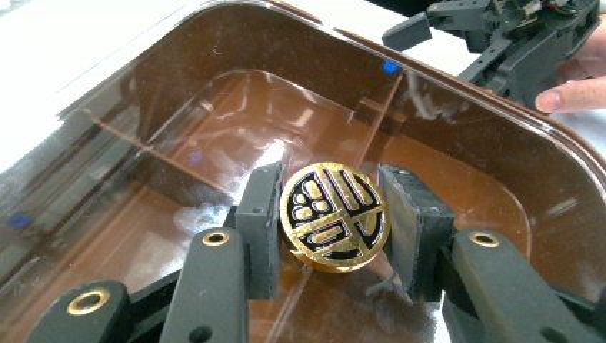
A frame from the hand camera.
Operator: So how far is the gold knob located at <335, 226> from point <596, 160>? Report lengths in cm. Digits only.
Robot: 16.5
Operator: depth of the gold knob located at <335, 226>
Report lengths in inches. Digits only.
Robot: 3.6
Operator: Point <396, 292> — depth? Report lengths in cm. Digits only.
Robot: 17.1
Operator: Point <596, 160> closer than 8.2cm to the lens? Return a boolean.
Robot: false
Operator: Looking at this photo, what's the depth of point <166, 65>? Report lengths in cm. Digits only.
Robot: 18.0
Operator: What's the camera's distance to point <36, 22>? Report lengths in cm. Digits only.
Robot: 24.9
